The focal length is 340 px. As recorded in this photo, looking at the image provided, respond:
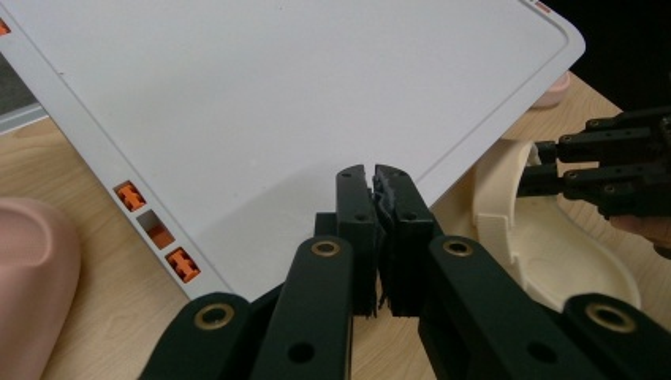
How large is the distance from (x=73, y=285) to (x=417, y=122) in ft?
0.79

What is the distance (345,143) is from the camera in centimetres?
12.7

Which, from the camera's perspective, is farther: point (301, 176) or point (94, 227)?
point (94, 227)

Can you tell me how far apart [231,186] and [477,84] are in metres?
0.12

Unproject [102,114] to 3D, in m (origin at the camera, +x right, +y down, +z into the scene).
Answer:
(-0.076, -0.025, 0.111)

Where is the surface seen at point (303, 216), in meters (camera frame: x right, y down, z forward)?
(-0.010, 0.008, 0.110)

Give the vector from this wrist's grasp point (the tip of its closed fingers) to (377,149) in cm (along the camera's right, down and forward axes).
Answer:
(0.6, -1.7, 1.7)

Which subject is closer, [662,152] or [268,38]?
[268,38]

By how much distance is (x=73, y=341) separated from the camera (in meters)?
0.22

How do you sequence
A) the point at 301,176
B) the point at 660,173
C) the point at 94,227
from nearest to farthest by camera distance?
the point at 301,176
the point at 660,173
the point at 94,227

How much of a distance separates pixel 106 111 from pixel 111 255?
0.593 feet

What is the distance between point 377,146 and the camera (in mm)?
129

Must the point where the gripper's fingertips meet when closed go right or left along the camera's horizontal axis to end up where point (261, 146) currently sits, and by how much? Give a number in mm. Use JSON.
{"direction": "left", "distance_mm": 35}

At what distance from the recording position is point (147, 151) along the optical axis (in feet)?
0.36

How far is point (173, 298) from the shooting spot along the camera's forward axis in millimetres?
245

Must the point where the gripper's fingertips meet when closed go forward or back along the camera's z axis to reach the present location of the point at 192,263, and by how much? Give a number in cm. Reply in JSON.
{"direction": "back", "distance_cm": 1.7}

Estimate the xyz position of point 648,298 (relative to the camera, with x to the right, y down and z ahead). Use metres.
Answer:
(0.298, 0.103, 0.326)

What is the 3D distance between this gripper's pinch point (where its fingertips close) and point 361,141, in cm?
2.7

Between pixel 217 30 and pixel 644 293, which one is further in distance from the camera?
pixel 644 293

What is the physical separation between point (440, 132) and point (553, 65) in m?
0.09

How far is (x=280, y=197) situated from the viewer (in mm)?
112

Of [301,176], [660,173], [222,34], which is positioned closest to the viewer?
[301,176]

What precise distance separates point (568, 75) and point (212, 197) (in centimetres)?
53.4

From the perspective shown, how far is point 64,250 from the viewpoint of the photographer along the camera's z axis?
21.9cm

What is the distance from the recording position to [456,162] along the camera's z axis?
0.13 metres

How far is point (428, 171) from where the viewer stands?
128mm

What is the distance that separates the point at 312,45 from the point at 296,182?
6.8cm
